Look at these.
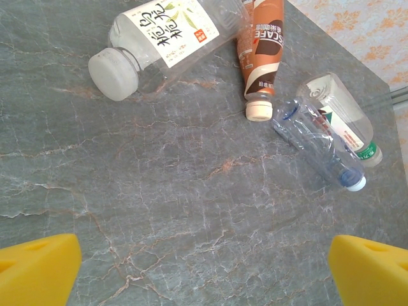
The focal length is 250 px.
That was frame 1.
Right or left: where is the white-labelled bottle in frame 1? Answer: right
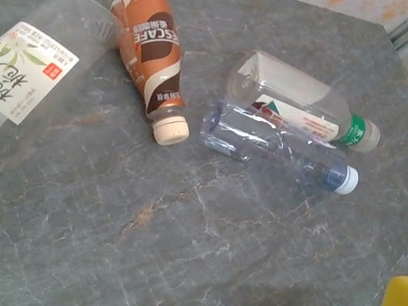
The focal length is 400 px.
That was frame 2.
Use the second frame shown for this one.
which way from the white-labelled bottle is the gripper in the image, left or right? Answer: right
